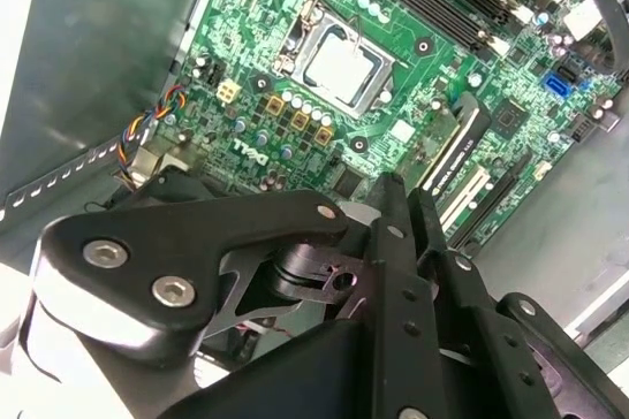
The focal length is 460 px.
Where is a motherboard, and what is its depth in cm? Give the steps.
Position in the image: (331, 75)
Edge pixels: (197, 31), (596, 127)
Span in pixels = √((596 - 197)² + (127 - 31)²) = 410 px
True span ≈ 25.9 cm
Depth = focal length · true span / span in pixels = 460 · 25.9 / 410 = 29.1 cm
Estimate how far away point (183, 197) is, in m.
0.261
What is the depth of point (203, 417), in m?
0.059
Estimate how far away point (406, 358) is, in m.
0.076
